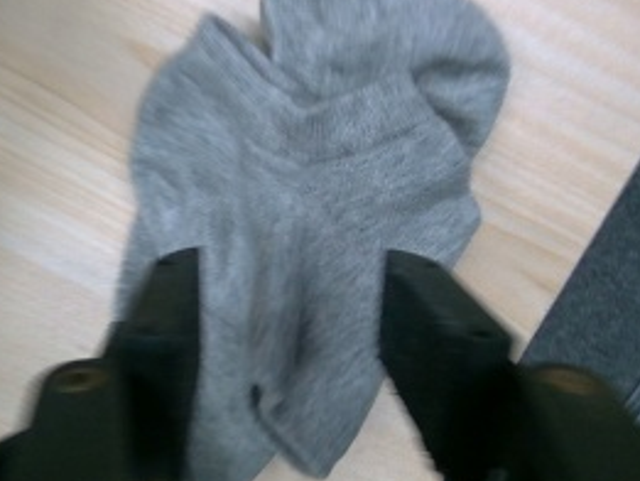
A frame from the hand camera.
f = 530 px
[request] I want to know how far the surface at [565, 150] is from the camera. (in cm) Reply in plain English.
[reply] The camera sees the surface at [565, 150] at a depth of 16.6 cm.
[request] Determine whether the surface at [116, 87] is located at a distance greater than 24 cm from the camera.
[reply] No.
[request] what is distance of the surface at [454, 69] to the camera
(in cm) Reply in plain English.
[reply] Along the camera's viewing axis, the surface at [454, 69] is 13.7 cm out.
